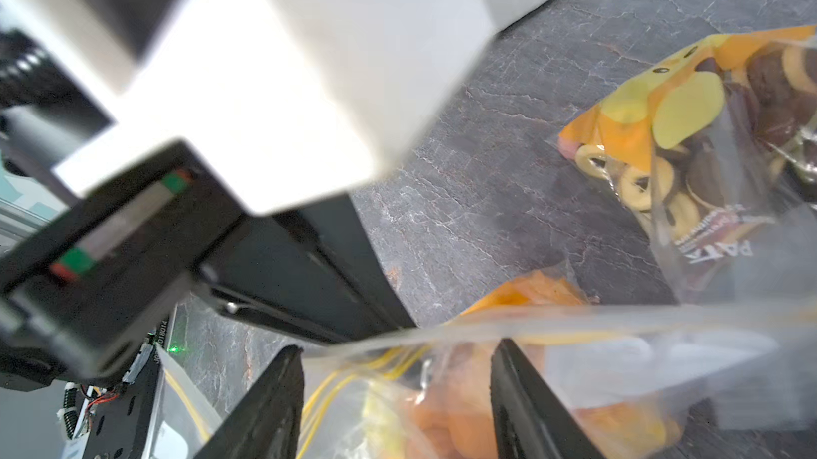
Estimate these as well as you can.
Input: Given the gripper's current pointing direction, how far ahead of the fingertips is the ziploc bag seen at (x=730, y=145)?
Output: About 81 mm along the axis.
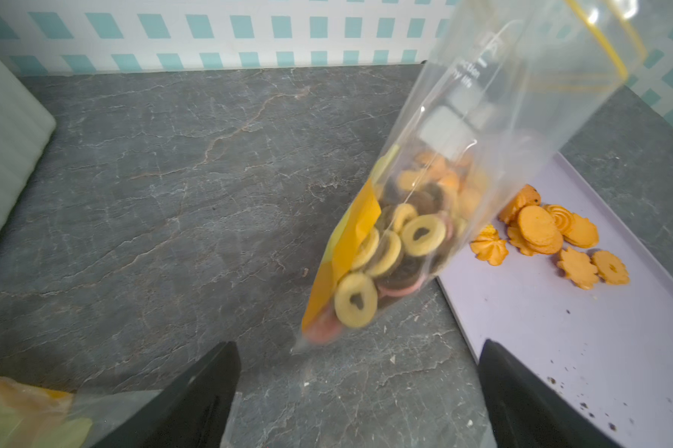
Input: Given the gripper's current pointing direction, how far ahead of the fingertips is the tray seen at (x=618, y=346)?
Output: About 108 mm along the axis.
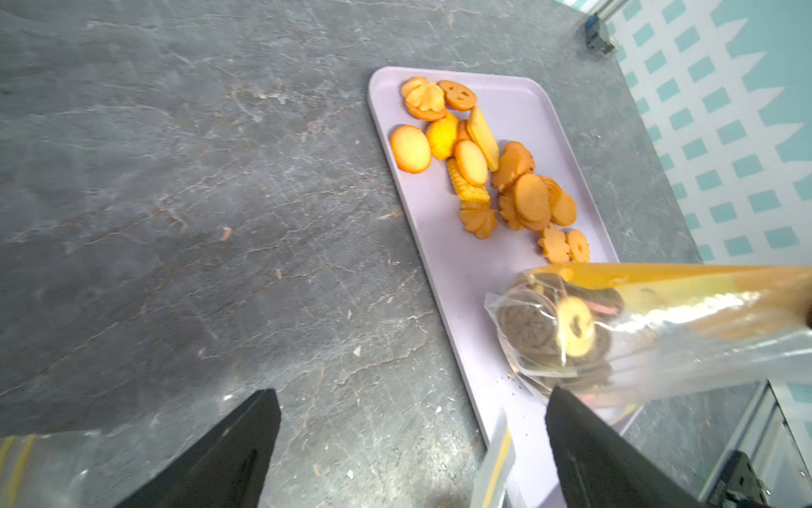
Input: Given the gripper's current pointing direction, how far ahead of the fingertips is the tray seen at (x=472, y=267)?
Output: About 161 mm along the axis.
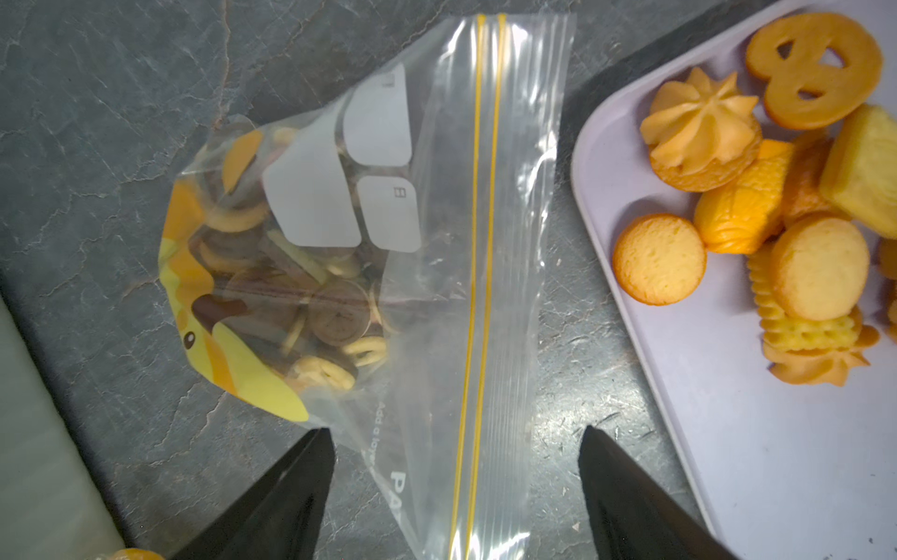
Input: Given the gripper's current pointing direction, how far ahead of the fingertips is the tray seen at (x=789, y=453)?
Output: About 46 mm along the axis.
